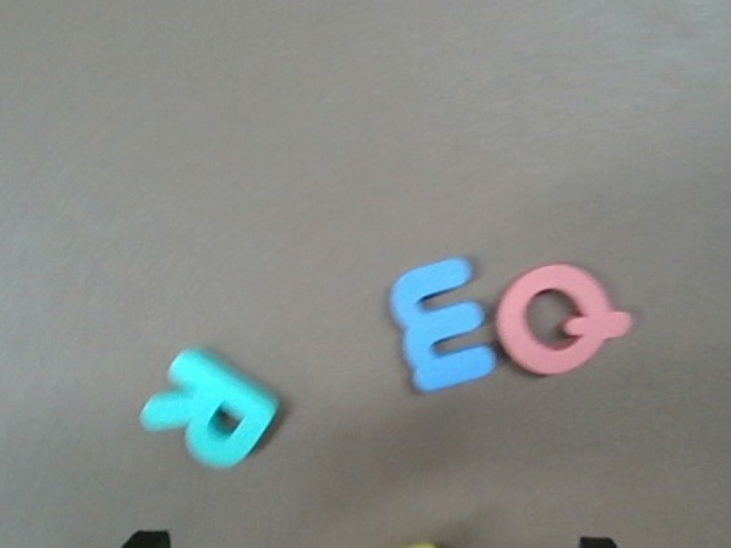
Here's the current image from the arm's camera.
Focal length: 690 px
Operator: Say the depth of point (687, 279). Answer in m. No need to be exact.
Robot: 0.20 m.
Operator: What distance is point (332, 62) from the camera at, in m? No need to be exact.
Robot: Roughly 0.21 m from the viewpoint.
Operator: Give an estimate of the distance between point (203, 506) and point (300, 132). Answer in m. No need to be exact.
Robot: About 0.12 m, straight-line.
